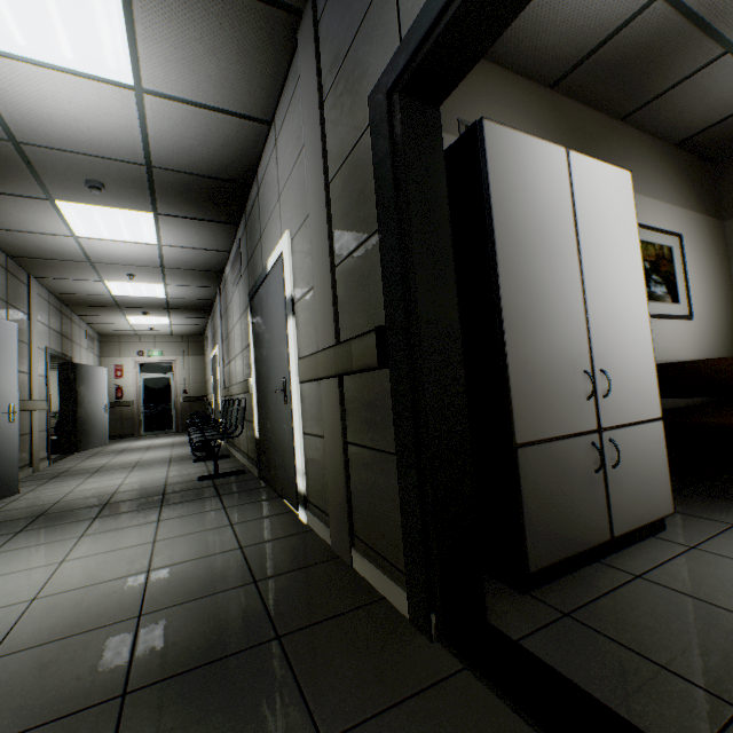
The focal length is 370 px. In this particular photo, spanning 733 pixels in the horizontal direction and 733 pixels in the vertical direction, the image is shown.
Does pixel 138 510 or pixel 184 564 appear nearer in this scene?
pixel 184 564

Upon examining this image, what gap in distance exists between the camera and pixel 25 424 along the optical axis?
580 cm

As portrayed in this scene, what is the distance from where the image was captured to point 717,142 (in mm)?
3932

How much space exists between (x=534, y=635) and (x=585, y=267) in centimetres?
169

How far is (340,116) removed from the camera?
6.30ft

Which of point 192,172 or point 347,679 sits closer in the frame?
point 347,679

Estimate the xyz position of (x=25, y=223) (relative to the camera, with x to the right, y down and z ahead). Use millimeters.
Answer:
(-4209, -1761, 4527)

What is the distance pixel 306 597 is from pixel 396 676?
63 centimetres

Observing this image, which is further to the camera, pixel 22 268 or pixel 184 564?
pixel 22 268

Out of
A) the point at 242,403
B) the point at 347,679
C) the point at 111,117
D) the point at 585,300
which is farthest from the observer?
the point at 242,403

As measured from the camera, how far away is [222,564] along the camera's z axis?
209cm

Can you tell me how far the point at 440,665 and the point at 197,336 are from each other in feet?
43.8

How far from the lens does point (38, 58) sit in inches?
96.3

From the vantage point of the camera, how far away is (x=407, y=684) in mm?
1145

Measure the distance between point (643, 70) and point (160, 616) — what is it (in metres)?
4.82

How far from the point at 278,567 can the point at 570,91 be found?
165 inches

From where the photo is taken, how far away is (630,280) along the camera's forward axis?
82.5 inches

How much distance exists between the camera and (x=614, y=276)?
203cm

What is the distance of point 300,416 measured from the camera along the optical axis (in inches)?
107

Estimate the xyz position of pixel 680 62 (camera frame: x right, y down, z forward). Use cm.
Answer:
(246, -238, 286)

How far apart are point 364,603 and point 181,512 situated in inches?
87.8

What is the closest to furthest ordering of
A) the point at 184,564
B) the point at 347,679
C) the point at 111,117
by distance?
the point at 347,679
the point at 184,564
the point at 111,117

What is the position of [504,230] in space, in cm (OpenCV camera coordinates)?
(63, -62, 167)
